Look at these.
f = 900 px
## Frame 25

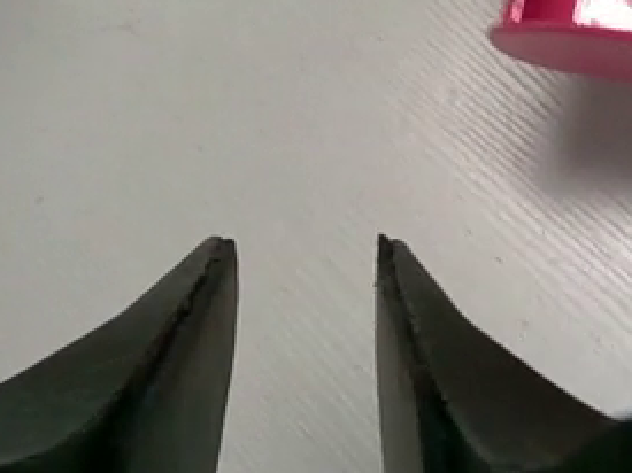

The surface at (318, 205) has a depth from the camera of 13 inches.
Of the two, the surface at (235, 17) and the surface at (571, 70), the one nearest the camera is the surface at (571, 70).
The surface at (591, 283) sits 12 inches from the camera.
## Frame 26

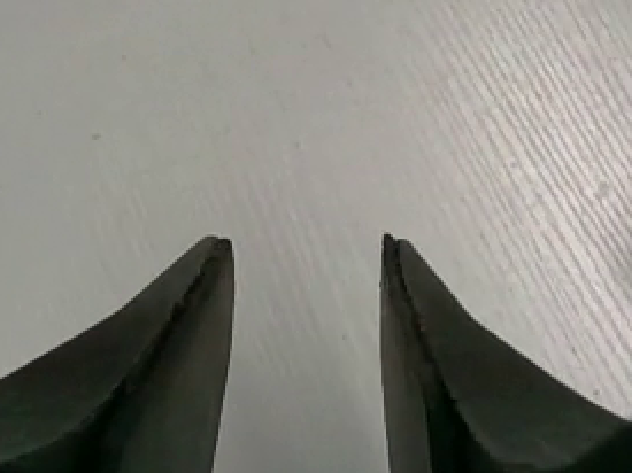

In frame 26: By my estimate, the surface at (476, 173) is 11 inches from the camera.
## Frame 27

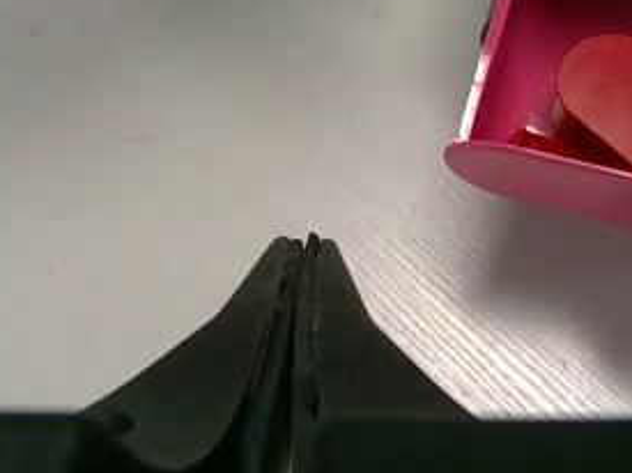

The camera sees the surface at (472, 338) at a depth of 15 inches.
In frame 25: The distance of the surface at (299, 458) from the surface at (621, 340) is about 5 inches.
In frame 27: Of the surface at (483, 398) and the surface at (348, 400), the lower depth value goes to the surface at (348, 400).
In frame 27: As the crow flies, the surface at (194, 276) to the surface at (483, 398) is 6 inches.
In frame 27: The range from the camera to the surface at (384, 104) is 17 inches.
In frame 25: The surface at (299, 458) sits 13 inches from the camera.
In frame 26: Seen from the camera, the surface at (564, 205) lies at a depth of 11 inches.
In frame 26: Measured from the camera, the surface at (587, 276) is 11 inches away.
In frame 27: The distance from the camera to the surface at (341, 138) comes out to 17 inches.
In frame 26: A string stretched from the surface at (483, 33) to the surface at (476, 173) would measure 2 inches.
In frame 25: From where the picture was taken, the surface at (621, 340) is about 12 inches away.
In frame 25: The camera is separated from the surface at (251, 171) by 14 inches.
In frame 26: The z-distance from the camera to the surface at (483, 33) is 12 inches.
